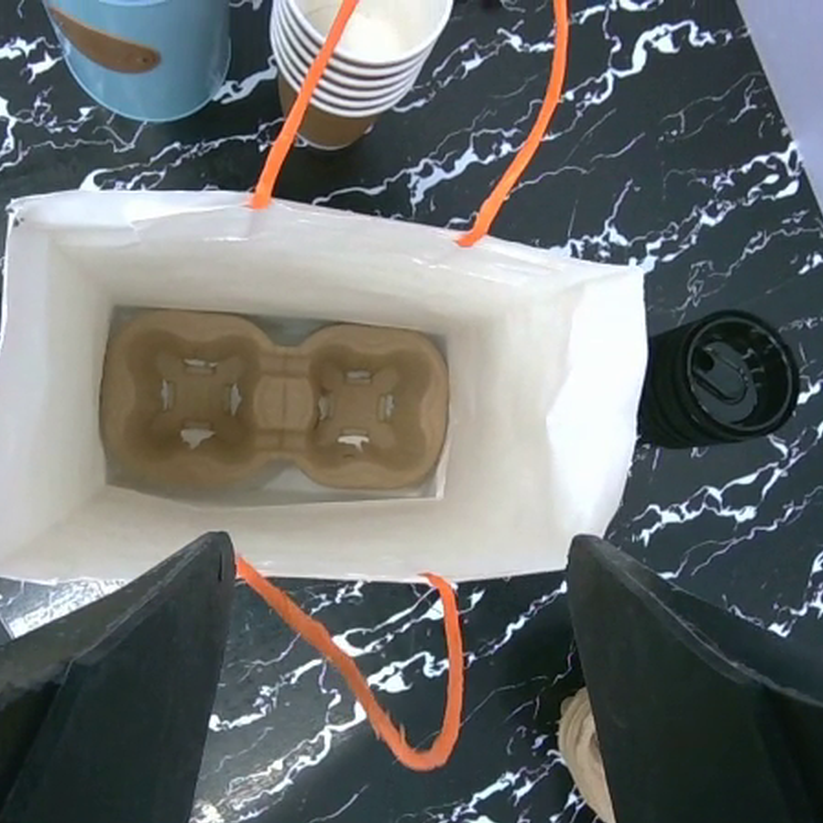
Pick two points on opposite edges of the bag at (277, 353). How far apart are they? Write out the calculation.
True size ≈ 21.5 cm
Opposite edges: (1, 314), (636, 405)
Size in pixels = √((636 - 1)² + (405 - 314)²) = 641 px
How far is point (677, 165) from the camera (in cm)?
56.9
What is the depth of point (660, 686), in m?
0.094
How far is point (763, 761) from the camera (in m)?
0.067
